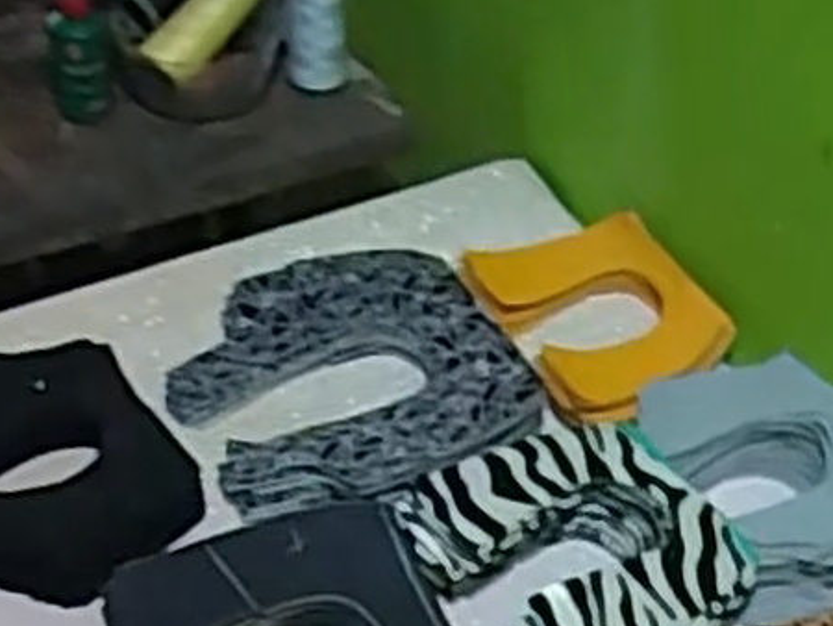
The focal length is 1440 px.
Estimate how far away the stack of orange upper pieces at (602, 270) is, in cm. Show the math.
Edge pixels: (499, 249), (628, 418)
True span ≈ 13.3 cm
Span in the image = √((628 - 499)² + (418 - 249)²) = 213 px
Depth = focal length × true span / span in the image = 1440 × 13.3 / 213 = 89.9 cm
